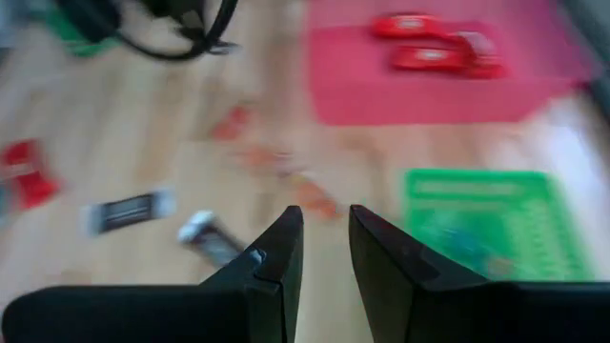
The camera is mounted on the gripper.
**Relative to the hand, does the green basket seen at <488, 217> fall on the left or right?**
Right!

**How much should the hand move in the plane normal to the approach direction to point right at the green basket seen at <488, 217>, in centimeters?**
It's 14.9 cm right and 7.7 cm down in the gripper's frame.

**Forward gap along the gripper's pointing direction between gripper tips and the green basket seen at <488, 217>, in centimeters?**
Around 14.1 cm forward.

